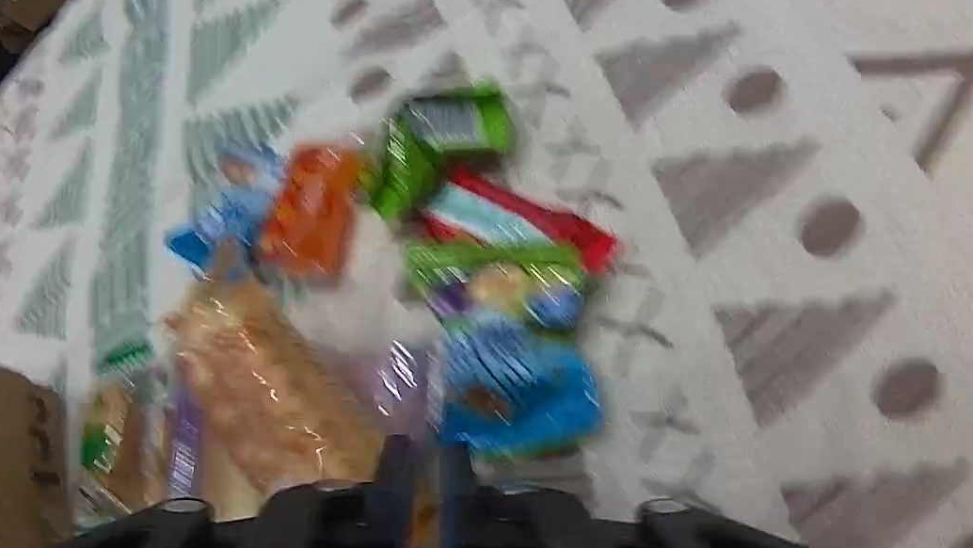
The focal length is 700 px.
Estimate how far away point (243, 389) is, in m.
0.17
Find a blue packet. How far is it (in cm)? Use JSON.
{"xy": [249, 172], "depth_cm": 26.3}
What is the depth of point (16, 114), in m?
0.54
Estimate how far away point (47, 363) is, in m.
0.35
